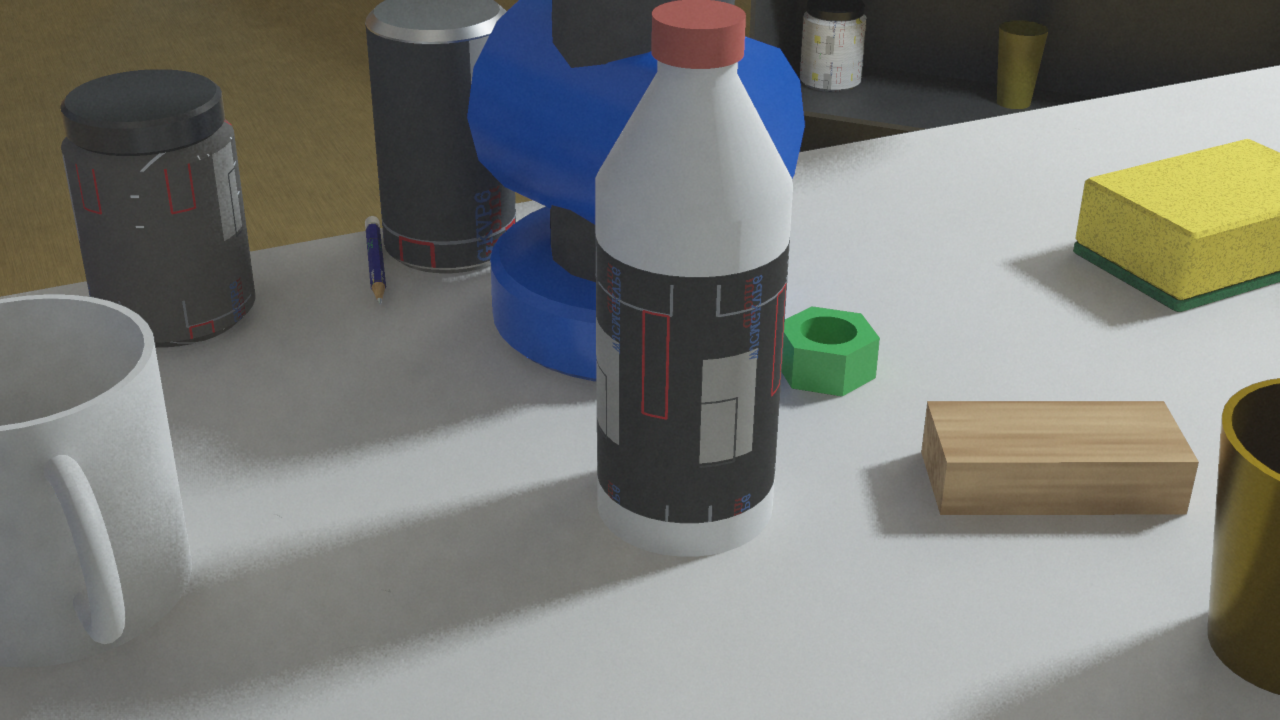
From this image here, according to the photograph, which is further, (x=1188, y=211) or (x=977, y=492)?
(x=1188, y=211)

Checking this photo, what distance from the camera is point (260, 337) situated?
703 millimetres

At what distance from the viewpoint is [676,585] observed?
0.554 meters

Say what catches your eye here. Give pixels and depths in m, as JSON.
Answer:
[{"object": "jar", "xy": [159, 201], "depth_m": 0.654}, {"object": "block", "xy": [1057, 458], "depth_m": 0.582}]

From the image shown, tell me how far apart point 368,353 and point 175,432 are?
0.095m

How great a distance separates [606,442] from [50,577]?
0.192 m

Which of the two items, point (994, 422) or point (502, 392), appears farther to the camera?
point (502, 392)

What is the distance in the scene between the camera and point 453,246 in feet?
2.451

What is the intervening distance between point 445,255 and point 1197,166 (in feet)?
1.228

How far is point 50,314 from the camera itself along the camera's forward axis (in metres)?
0.544

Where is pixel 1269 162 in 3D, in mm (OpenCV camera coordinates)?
(315, -99, 782)

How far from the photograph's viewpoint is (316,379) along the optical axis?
67.2 centimetres

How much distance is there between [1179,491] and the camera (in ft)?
1.927

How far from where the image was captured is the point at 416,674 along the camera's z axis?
0.513 metres

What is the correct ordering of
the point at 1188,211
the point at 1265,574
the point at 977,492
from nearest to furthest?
the point at 1265,574 → the point at 977,492 → the point at 1188,211

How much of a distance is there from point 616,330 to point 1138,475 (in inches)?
8.16

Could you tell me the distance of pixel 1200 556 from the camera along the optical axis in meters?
0.571

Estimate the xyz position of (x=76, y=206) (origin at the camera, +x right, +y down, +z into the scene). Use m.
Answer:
(-0.241, -0.066, 0.668)
